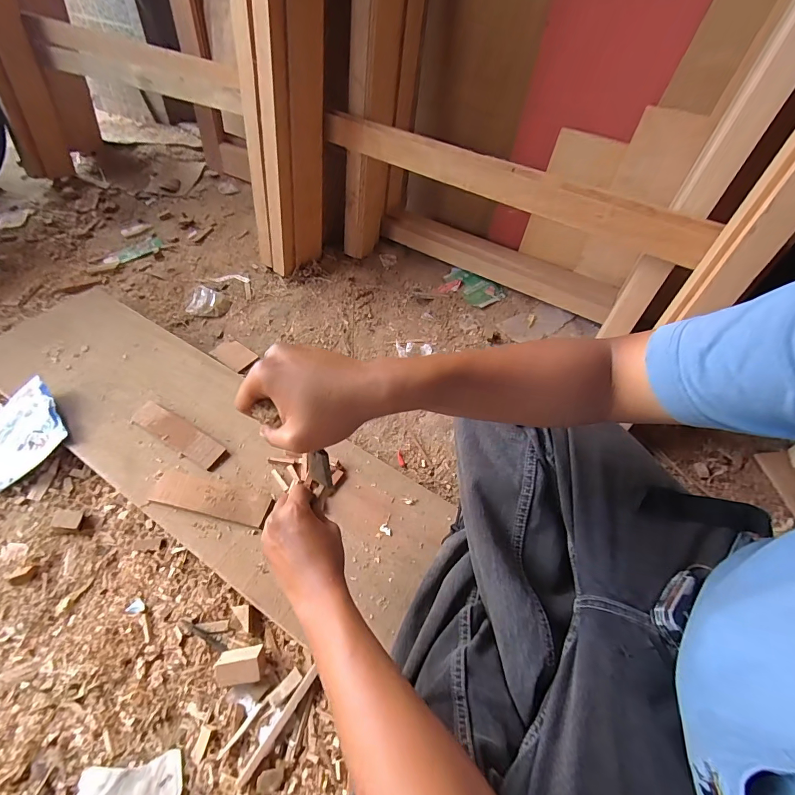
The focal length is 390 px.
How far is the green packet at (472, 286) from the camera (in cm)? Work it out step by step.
Opposite edges: (445, 275), (499, 301)
Physical size ≈ 15.9 cm
Size in the image = √((499 - 445)² + (301 - 275)²) = 60 px
Distance from the camera = focal length · physical size / size in the image = 390 · 15.9 / 60 = 103.3 cm
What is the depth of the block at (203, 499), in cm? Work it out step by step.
Opposite edges: (153, 483), (269, 512)
Physical size ≈ 18.5 cm
Size in the image = √((269 - 153)² + (512 - 483)²) = 120 px
Distance from the camera = focal length · physical size / size in the image = 390 · 18.5 / 120 = 60.1 cm
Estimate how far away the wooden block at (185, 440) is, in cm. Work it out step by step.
Opposite edges: (139, 408), (219, 463)
Physical size ≈ 16.9 cm
Size in the image = √((219 - 139)² + (463 - 408)²) = 97 px
Distance from the camera = focal length · physical size / size in the image = 390 · 16.9 / 97 = 67.9 cm
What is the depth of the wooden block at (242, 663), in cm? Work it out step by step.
Opposite edges: (213, 665), (264, 665)
Physical size ≈ 6.7 cm
Size in the image = 264 - 213 = 51 px
Distance from the camera = focal length · physical size / size in the image = 390 · 6.7 / 51 = 51.2 cm
